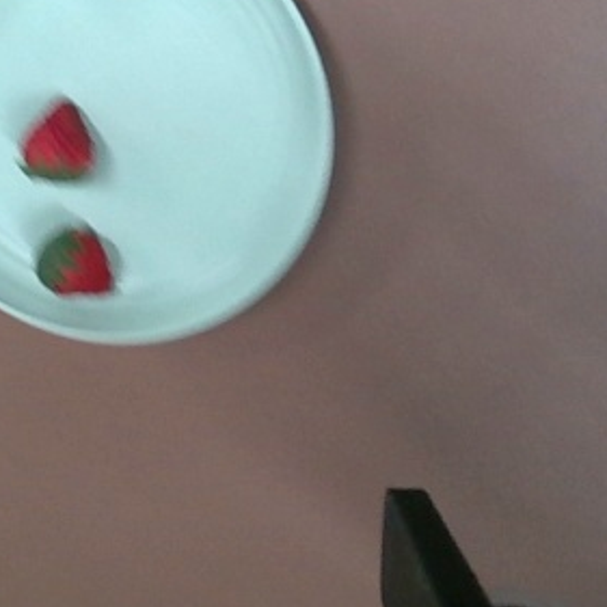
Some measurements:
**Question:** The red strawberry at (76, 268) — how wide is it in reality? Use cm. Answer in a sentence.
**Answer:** The real width of the red strawberry at (76, 268) is roughly 3.0 centimetres.

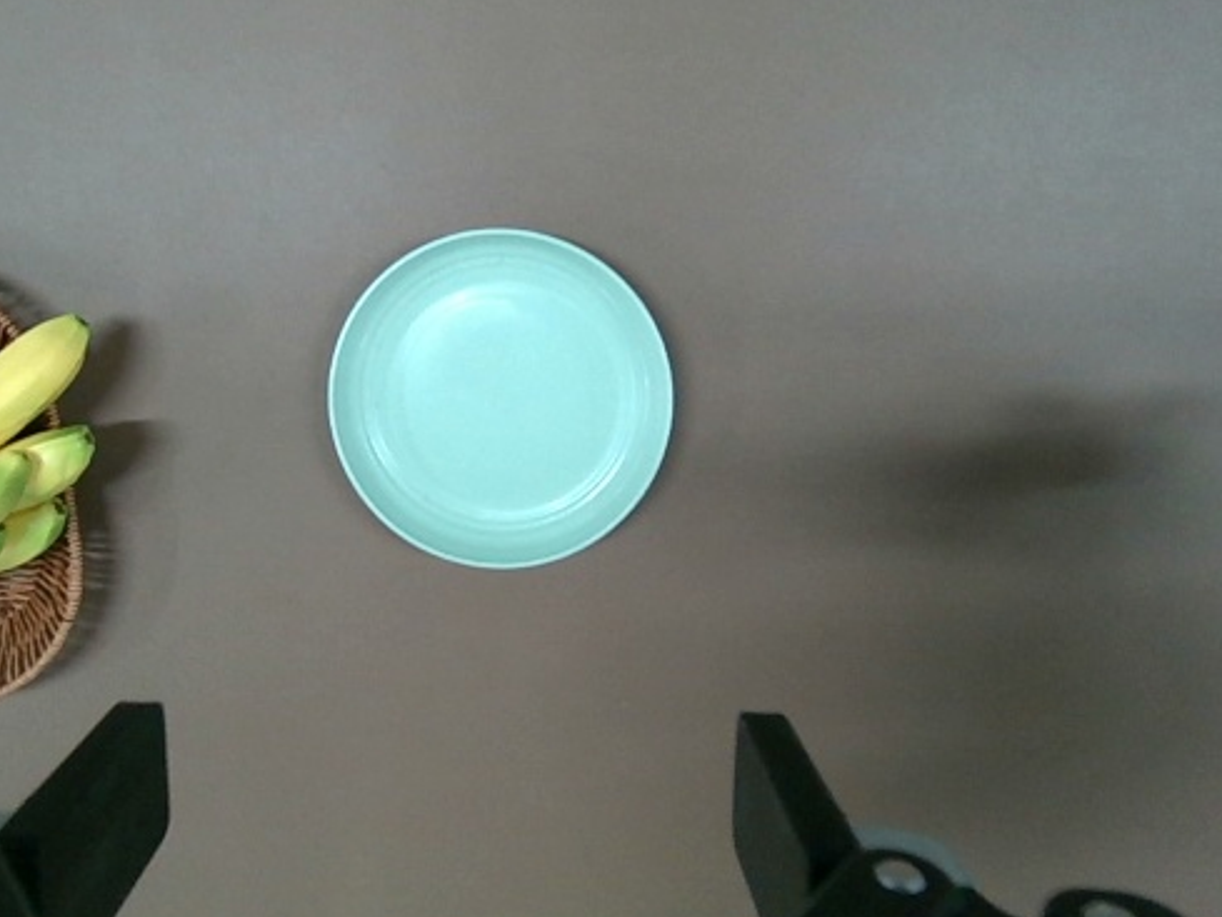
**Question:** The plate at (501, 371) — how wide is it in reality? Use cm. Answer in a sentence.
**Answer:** The real width of the plate at (501, 371) is roughly 19.7 centimetres.

